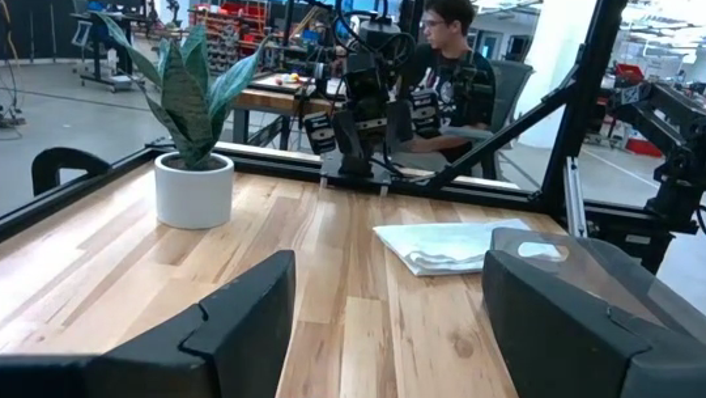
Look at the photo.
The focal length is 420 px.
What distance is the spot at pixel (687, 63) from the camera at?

Looks like 4144 millimeters.

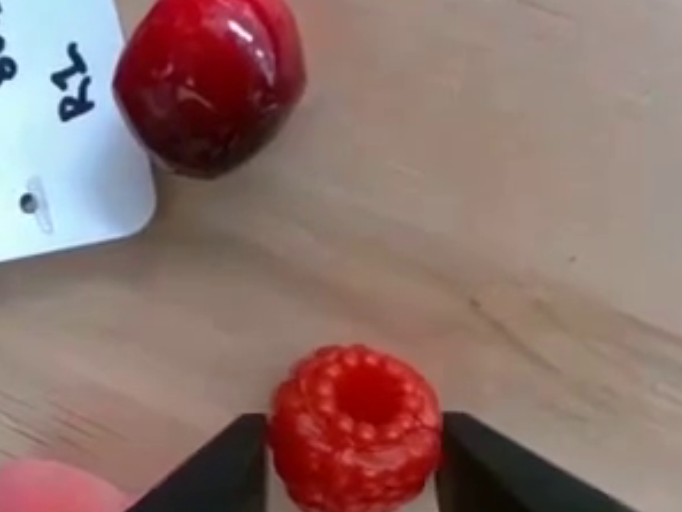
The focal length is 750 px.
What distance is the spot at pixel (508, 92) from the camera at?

Looks like 98 millimeters.

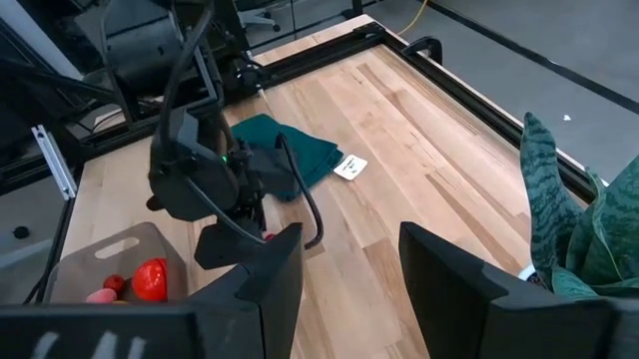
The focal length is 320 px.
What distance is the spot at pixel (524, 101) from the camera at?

Looks like 1778 millimeters.

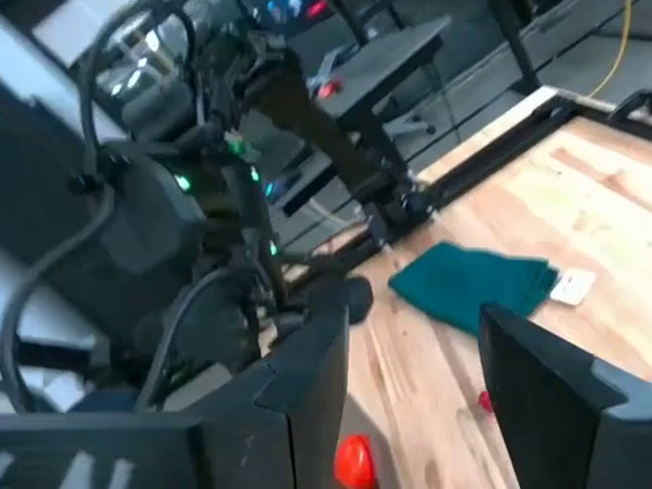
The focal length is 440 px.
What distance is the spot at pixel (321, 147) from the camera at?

Looks like 669 millimeters.

